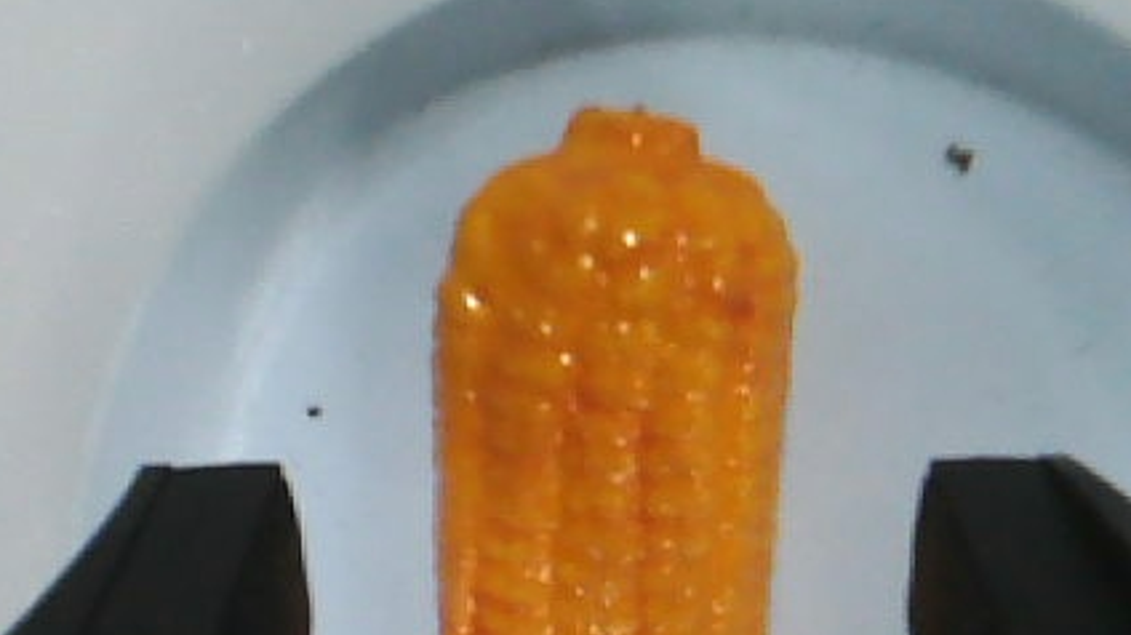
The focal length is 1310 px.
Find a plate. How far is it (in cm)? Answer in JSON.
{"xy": [1060, 260], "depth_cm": 17.1}
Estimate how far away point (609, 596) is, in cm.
14.0
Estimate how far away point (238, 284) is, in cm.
19.2
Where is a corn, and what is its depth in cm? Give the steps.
Location: (617, 294)
Edge pixels: (441, 491), (774, 504)
Span in pixels = sqrt((774 - 441)**2 + (504 - 491)**2) = 333 px
True span ~ 3.6 cm
Distance = focal length * true span / span in pixels = 1310 * 3.6 / 333 = 14.2 cm
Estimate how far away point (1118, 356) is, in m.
0.170
